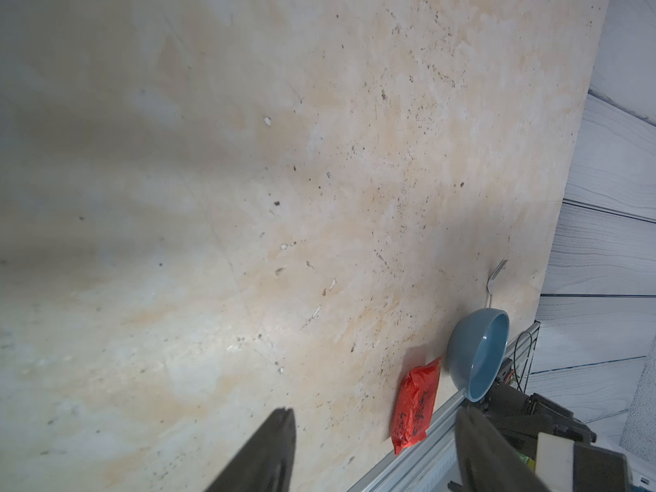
What's the remaining forward stroke to the fork near <502, 265> (meters)? Answer in JSON. Answer: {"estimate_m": 0.299}
Must the jaws be moved left so they line up with the angled red packet near <414, 408>? Answer in JSON. Answer: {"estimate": false}
Is the gripper going to be short of the blue bowl near <479, 335> even after moving 0.1 m in the direction it points? Answer in JSON. Answer: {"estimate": true}
How much left-right adjustment before the fingers are lined up with the fork near <502, 265> (meters)? Answer in JSON. Use signs: + is right. Answer: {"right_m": 0.200}
Along the approach axis only, how far from the fingertips to the angled red packet near <414, 408> (meters)? Answer in JSON. Answer: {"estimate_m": 0.124}
